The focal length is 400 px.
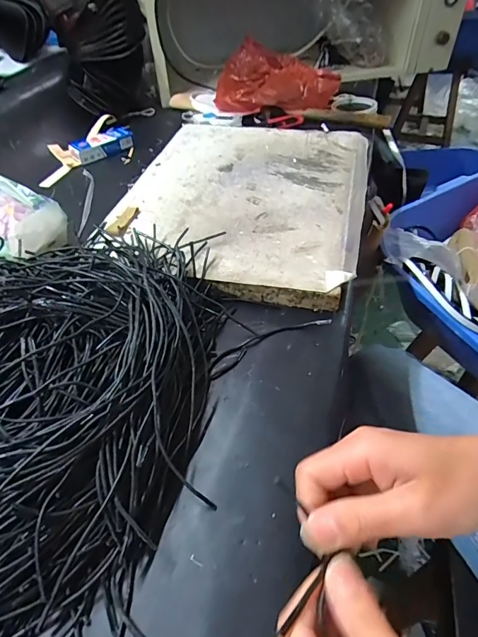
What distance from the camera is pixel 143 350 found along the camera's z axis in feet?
1.037

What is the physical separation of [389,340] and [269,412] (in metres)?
1.073

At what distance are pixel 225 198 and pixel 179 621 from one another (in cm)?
44.8

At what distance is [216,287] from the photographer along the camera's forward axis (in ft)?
1.403

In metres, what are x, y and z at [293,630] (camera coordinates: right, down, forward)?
(0.024, 0.137, 0.176)

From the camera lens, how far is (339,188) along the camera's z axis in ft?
1.752

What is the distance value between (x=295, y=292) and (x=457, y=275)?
1.174 ft

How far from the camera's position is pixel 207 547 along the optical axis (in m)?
0.266

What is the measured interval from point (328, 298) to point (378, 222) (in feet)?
0.946

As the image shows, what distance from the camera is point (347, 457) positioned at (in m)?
0.214

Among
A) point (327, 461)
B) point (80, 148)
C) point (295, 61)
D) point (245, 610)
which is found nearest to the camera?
point (327, 461)

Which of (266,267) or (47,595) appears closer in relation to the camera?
(47,595)

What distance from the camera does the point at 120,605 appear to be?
0.246 m

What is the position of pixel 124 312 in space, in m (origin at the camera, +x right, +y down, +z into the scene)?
(-0.100, -0.005, 0.350)

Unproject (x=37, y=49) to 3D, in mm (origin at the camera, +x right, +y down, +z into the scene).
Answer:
(-443, -593, 887)

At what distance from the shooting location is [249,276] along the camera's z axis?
16.44 inches

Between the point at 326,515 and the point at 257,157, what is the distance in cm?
53.9

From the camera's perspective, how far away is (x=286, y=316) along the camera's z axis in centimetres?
40.6

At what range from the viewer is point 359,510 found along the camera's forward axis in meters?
0.202

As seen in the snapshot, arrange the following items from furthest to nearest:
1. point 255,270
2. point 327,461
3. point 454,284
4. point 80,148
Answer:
point 80,148 → point 454,284 → point 255,270 → point 327,461

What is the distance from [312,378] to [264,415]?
0.057 m

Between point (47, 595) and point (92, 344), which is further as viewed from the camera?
point (92, 344)
